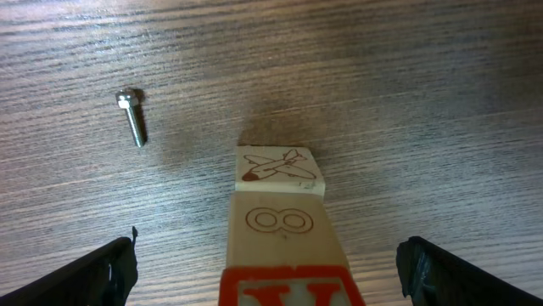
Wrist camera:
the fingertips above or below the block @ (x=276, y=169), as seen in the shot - below
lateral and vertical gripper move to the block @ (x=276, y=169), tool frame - right by 0.1 in / up by 0.9 in
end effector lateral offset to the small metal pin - left by 2.0 in
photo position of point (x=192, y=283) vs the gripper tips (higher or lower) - lower
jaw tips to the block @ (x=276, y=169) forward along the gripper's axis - 0.6 in
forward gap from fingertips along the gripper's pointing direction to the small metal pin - 1.0 in
